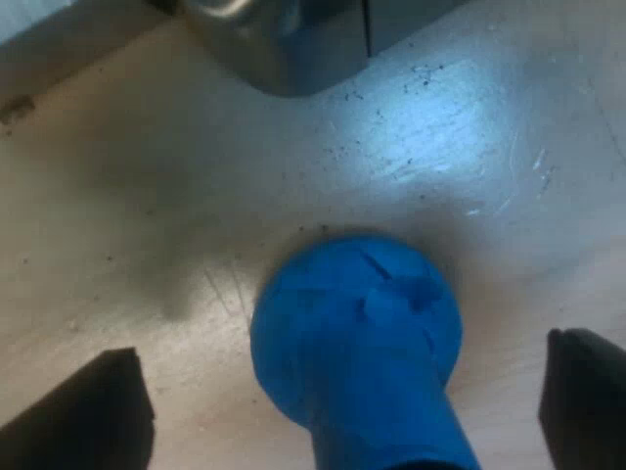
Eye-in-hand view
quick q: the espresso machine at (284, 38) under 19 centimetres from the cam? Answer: Yep
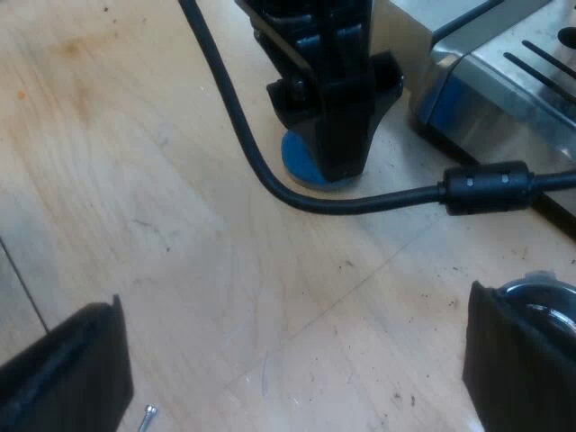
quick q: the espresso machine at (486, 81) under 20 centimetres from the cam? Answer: Nope
